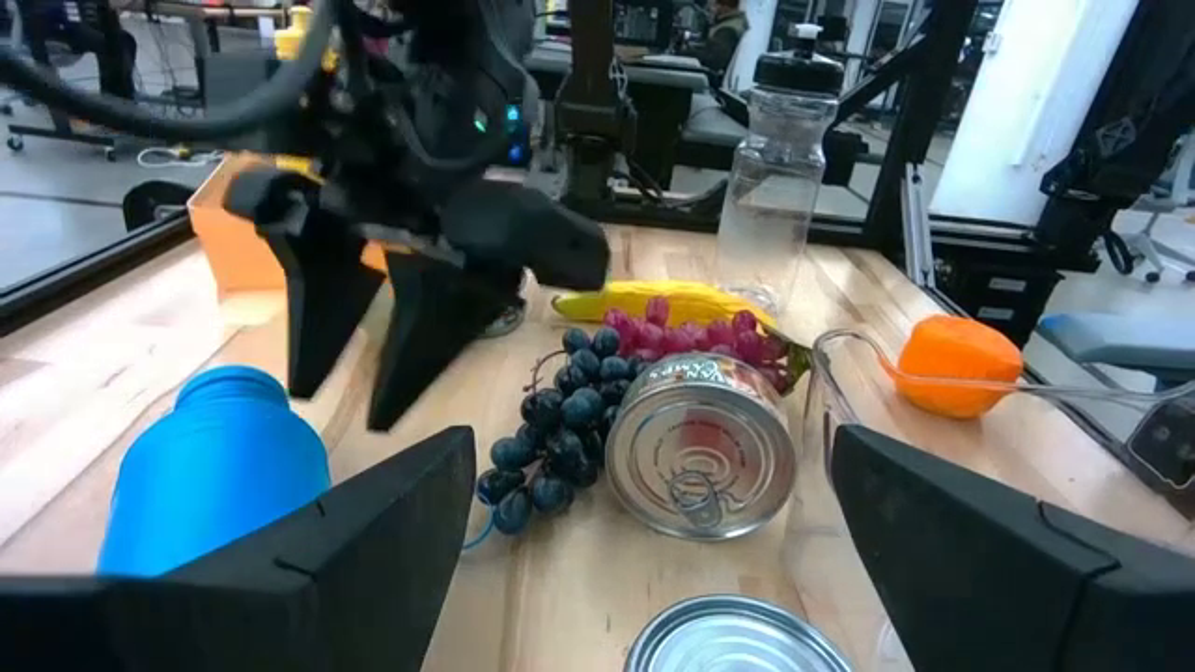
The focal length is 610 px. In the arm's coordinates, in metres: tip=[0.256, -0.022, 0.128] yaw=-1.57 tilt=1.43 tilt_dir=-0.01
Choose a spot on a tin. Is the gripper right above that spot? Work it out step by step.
Tin: at (699, 445)
Going straight down, the gripper lands: below the picture
Gap right in the picture ≈ 0.042 m
Gap up in the picture ≈ 0.129 m
Picture right, in the arm's axes = (cos(yaw), sin(yaw)) = (cos(-1.57), sin(-1.57)) = (0.001, -1.000)
Picture up, in the arm's axes = (-sin(yaw), cos(yaw)) = (1.000, 0.001)
Move = gap right · picture right + gap up · picture up = 0.042 · (0.001, -1.000) + 0.129 · (1.000, 0.001) = (0.129, -0.042) m
Goal = tip + move = (0.256, -0.022) + (0.129, -0.042) = (0.385, -0.064) m
Length of the move = √(0.129² + (-0.042)²) = 0.136 m
Lined up (within 0.02 m)? 0.136 ≥ 0.02, so no
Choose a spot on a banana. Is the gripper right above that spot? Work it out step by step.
Banana: at (702, 305)
Going straight down, the gripper lands: below the picture
Gap right in the picture ≈ 0.077 m
Gap up in the picture ≈ 0.335 m
Picture right, in the arm's axes = (cos(yaw), sin(yaw)) = (cos(-1.57), sin(-1.57)) = (0.001, -1.000)
Picture up, in the arm's axes = (-sin(yaw), cos(yaw)) = (1.000, 0.001)
Move = gap right · picture right + gap up · picture up = 0.077 · (0.001, -1.000) + 0.335 · (1.000, 0.001) = (0.335, -0.077) m
Goal = tip + move = (0.256, -0.022) + (0.335, -0.077) = (0.591, -0.099) m
Length of the move = √(0.335² + (-0.077)²) = 0.344 m
Lined up (within 0.02 m)? 0.344 ≥ 0.02, so no
